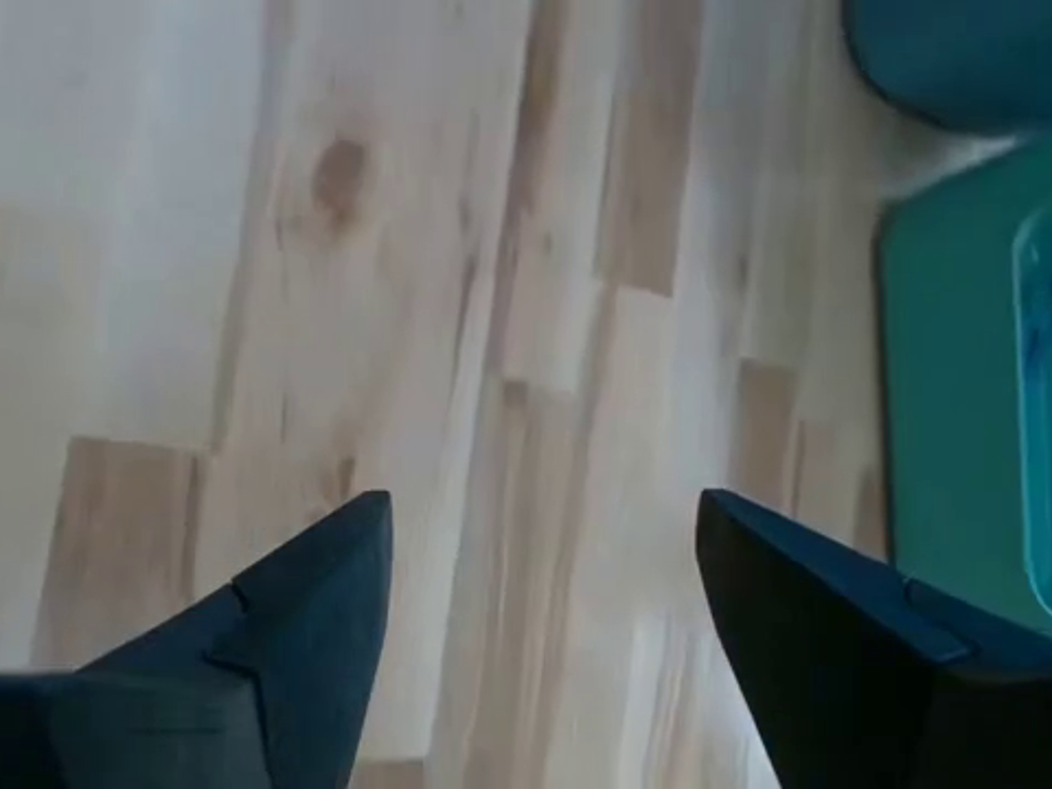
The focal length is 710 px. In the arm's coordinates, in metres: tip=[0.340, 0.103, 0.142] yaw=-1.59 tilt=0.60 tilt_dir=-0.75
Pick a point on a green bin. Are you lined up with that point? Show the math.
Green bin: at (1009, 220)
Spot straight below the gripper: (335, 480)
Error right in the picture ≈ 0.278 m
Error up in the picture ≈ 0.111 m
Picture right, in the arm's axes = (cos(yaw), sin(yaw)) = (cos(-1.59), sin(-1.59)) = (-0.019, -1.000)
Picture up, in the arm's axes = (-sin(yaw), cos(yaw)) = (1.000, -0.019)
Move = error right × picture right + error up × picture up = 0.278 × (-0.019, -1.000) + 0.111 × (1.000, -0.019) = (0.106, -0.280) m
Goal = tip + move = (0.340, 0.103) + (0.106, -0.280) = (0.446, -0.177) m
Length of the move = √(0.106² + (-0.280)²) = 0.299 m
Lined up (within 0.02 m)? 0.299 ≥ 0.02, so no
